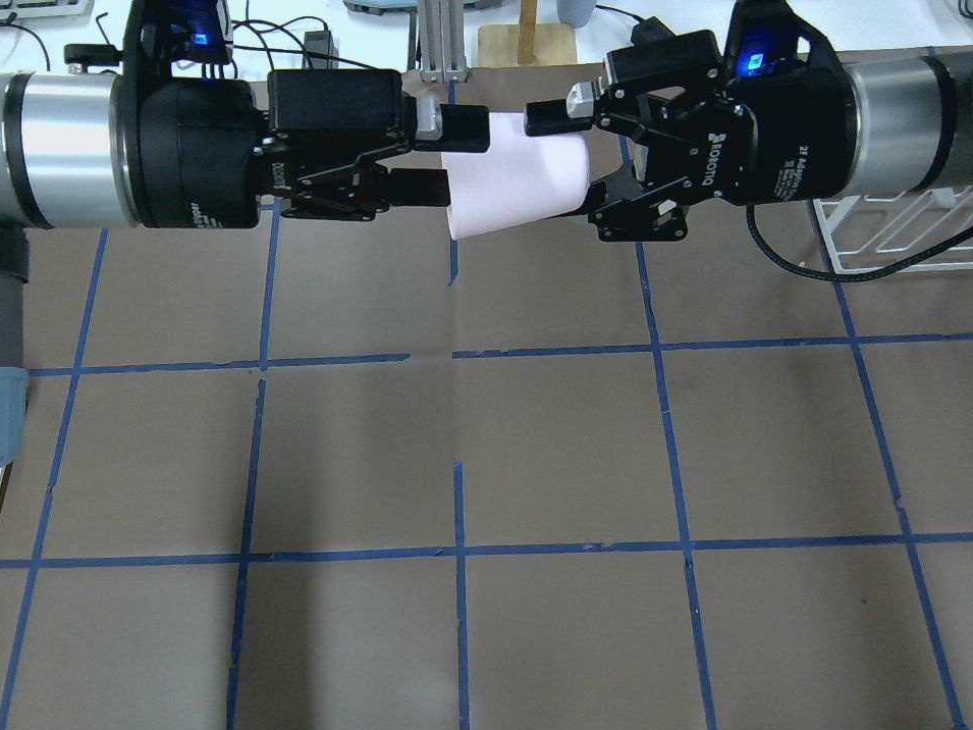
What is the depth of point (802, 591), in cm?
74.8
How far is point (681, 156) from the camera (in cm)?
41.2
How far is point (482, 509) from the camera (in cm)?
80.3
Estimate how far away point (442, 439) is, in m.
0.841
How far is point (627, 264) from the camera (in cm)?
92.5
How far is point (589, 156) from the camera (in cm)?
42.1
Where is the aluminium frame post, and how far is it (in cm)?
(441, 22), 97.4 cm
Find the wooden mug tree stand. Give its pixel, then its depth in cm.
(525, 42), 114.1 cm
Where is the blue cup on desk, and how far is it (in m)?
(573, 13), 1.181 m
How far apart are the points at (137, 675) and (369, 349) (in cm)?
44.1
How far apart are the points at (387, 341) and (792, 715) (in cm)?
59.3
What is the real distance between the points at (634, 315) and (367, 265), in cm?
35.2
